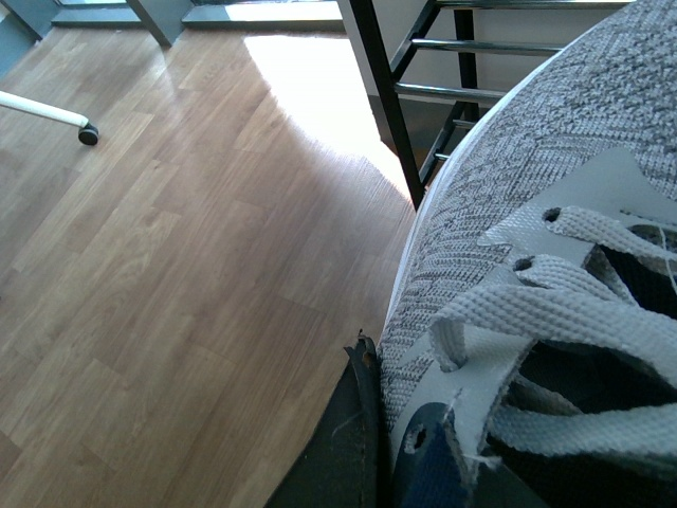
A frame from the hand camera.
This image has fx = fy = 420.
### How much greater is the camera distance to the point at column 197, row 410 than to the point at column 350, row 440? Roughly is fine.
27 in

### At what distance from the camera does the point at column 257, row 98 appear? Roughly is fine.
43 in

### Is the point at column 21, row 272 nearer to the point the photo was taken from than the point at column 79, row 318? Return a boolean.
false

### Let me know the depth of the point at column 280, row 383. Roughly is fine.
28 in

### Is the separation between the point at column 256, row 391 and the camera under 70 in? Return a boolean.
true

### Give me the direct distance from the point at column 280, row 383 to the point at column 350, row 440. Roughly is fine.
27 in

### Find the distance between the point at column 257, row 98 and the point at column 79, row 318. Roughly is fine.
27 in

